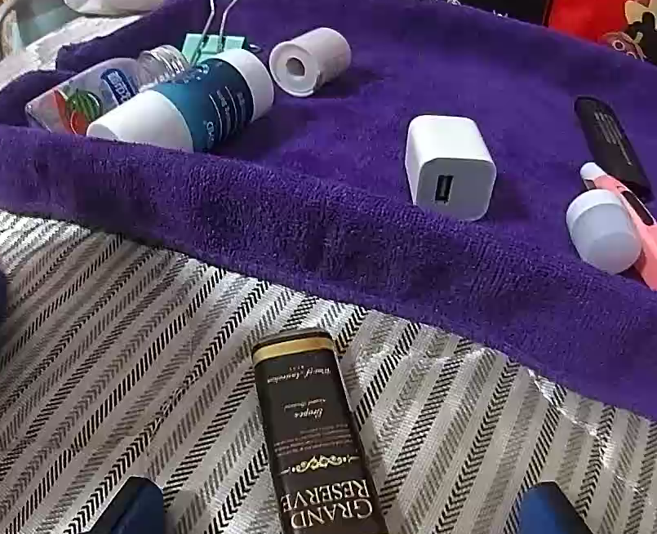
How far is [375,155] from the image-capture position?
7.95 inches

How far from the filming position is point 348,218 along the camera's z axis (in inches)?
5.09

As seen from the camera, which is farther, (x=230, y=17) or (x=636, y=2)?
(x=230, y=17)

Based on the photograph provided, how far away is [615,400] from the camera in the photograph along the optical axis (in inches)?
4.76

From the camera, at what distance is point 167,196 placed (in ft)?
0.50

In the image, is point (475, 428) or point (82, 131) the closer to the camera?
point (475, 428)

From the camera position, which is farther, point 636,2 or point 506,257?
point 636,2

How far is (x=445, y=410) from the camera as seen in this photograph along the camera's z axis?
12.6 centimetres

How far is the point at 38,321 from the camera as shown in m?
0.15

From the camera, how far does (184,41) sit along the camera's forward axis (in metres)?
0.29

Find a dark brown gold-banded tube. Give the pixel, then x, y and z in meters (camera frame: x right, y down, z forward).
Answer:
(328, 489), at (0.000, 0.048, 0.102)

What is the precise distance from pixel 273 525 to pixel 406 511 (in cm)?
3.2

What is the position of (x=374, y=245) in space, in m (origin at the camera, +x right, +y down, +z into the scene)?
(0.012, -0.006, 0.132)

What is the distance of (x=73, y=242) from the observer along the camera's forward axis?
0.18 meters

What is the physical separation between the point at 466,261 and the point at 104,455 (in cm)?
10.7

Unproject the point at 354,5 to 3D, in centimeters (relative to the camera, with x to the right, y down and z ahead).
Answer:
(1.5, -16.5, 28.4)

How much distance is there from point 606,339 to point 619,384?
0.056 ft

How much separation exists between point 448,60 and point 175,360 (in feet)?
0.75
